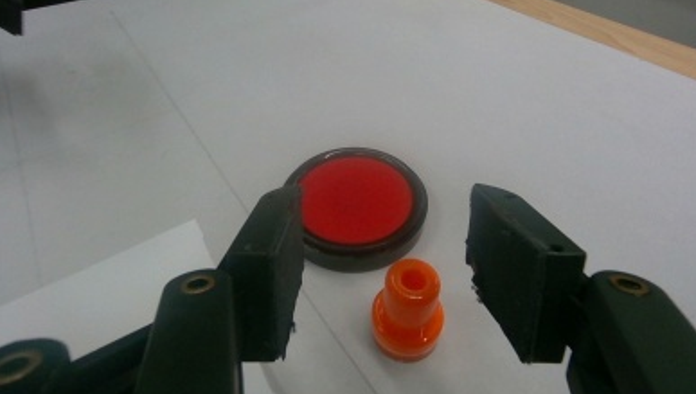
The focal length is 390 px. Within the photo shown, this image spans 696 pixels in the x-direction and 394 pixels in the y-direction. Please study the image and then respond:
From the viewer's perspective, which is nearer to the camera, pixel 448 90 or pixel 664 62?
pixel 448 90

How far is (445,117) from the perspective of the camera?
0.24 meters

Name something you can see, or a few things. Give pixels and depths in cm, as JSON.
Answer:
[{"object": "small orange stamp", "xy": [407, 310], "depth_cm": 12.8}]

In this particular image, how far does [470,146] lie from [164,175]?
17.3 centimetres

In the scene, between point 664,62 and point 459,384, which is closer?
point 459,384

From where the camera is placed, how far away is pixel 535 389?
0.14 metres

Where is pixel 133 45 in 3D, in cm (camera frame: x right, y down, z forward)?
(-17.6, -12.5, 32.1)

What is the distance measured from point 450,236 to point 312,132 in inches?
4.19

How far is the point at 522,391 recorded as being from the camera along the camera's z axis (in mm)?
135

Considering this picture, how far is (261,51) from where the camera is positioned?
30.9 centimetres

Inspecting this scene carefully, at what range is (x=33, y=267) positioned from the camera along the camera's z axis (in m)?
0.18

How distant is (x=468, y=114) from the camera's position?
0.25 m

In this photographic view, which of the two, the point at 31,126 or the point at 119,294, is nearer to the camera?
the point at 119,294

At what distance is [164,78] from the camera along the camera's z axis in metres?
0.28

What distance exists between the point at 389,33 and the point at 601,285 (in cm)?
30.0

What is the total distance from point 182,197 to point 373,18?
0.779 ft

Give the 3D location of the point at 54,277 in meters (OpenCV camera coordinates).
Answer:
(-0.130, 0.036, 0.173)

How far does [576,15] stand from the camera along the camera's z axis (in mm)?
384
